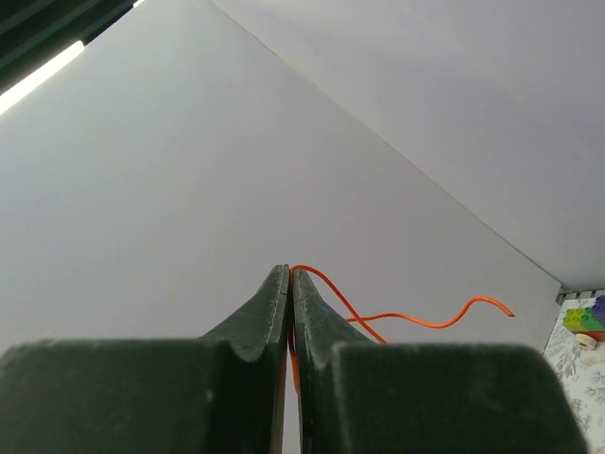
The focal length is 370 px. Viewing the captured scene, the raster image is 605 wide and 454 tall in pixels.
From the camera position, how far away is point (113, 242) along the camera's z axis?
0.564 meters

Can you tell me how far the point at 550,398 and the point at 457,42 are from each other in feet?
1.880

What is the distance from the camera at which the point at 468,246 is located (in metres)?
0.707

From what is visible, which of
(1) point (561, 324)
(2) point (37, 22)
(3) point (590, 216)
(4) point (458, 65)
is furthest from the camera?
(2) point (37, 22)

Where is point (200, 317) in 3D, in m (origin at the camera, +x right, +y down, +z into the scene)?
(-0.144, 0.133, 0.566)

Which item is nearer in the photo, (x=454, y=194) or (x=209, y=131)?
(x=209, y=131)

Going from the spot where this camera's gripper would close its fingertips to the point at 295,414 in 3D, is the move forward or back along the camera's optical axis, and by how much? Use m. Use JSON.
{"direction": "back", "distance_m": 0.090}

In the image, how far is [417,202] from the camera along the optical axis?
0.705m

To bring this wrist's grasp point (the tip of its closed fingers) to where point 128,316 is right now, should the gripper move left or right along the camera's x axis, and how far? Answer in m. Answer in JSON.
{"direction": "left", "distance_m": 0.245}

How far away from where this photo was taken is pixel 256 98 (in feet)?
2.225

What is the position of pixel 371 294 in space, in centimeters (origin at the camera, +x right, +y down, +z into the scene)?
(13.1, 11.1, 63.9)

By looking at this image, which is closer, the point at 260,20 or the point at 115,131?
the point at 115,131

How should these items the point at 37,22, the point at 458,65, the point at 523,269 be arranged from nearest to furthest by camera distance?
the point at 458,65
the point at 523,269
the point at 37,22

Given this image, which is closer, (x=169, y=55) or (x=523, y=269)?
(x=169, y=55)

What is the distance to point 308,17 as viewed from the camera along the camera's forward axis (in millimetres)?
609

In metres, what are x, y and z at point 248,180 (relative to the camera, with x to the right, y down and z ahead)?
(-0.080, -0.086, 0.637)

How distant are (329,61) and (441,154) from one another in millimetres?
262

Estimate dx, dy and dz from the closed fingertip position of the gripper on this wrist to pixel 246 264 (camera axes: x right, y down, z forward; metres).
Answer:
(-0.078, 0.037, 0.452)

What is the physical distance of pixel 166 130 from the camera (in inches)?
24.61

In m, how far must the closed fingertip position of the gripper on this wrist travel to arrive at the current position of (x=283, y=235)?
0.478

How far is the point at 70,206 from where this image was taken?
562 mm

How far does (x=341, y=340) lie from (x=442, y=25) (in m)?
0.541

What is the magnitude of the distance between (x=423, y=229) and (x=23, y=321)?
661 millimetres

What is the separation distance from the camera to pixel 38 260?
53.5 cm

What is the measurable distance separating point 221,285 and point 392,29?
462 mm

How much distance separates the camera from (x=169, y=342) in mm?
34

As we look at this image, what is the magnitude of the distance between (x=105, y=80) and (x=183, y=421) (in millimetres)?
721
